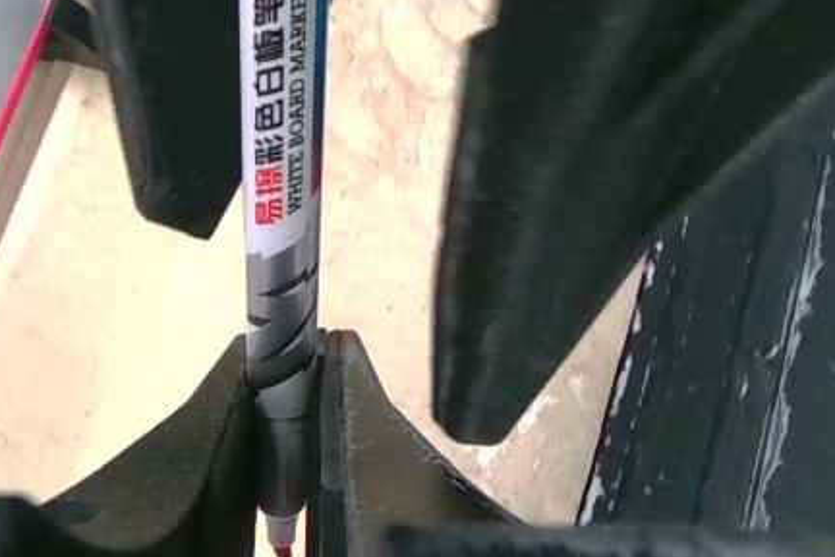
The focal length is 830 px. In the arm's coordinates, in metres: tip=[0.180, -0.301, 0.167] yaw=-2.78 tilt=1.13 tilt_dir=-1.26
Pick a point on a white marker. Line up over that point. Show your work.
White marker: at (283, 124)
Spot straight below the gripper: (300, 344)
Gap right in the image ≈ -0.006 m
Gap up in the image ≈ 0.020 m
Image right, in the arm's axes = (cos(yaw), sin(yaw)) = (cos(-2.78), sin(-2.78)) = (-0.935, -0.354)
Image up, in the arm's axes = (-sin(yaw), cos(yaw)) = (0.354, -0.935)
Move = gap right · image right + gap up · image up = -0.006 · (-0.935, -0.354) + 0.020 · (0.354, -0.935) = (0.013, -0.017) m
New position = tip + move = (0.180, -0.301) + (0.013, -0.017) = (0.193, -0.318) m
Length of the move = √(0.013² + (-0.017)²) = 0.021 m
Lined up already (within 0.02 m)? 0.021 ≥ 0.02, so no
